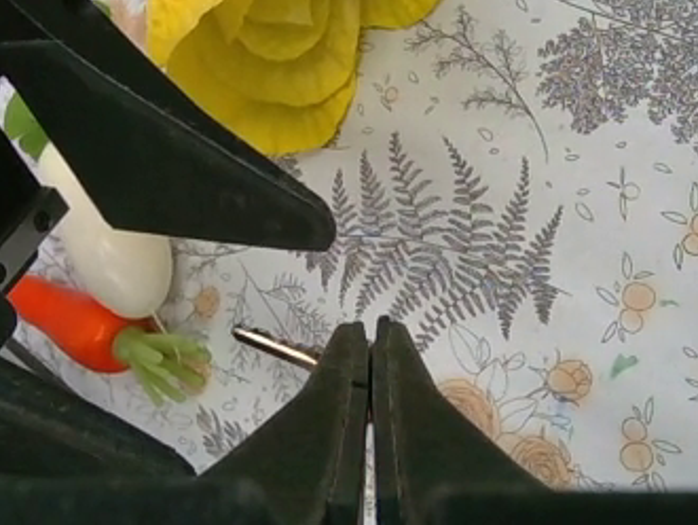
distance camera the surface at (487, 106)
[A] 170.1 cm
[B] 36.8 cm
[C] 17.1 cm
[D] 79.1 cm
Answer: [B] 36.8 cm
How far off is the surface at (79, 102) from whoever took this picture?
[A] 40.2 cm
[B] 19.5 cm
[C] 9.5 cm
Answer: [B] 19.5 cm
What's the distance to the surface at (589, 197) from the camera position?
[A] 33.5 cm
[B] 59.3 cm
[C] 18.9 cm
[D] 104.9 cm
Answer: [A] 33.5 cm
